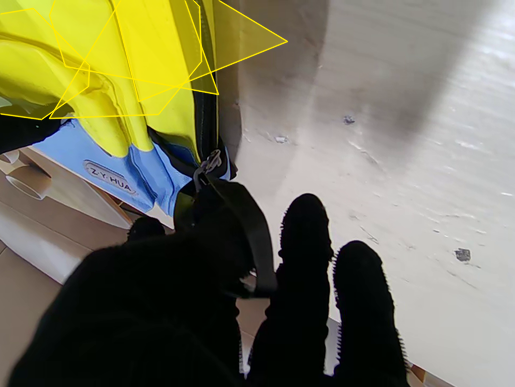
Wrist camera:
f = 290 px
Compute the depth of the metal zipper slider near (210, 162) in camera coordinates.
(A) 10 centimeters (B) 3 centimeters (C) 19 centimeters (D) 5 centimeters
C
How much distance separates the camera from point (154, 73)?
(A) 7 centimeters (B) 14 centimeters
B
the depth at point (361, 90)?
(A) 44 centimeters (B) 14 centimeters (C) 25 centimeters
B
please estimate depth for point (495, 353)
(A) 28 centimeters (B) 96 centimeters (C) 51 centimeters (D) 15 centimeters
A
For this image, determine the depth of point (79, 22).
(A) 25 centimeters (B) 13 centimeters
B
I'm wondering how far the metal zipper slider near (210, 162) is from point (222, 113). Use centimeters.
4 centimeters
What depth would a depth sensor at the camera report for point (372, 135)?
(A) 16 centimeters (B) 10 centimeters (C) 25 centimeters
A
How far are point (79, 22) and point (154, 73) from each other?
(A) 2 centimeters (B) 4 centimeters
B
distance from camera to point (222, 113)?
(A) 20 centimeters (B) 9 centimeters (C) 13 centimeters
A
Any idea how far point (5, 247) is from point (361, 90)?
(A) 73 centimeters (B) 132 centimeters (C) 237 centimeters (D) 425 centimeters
A
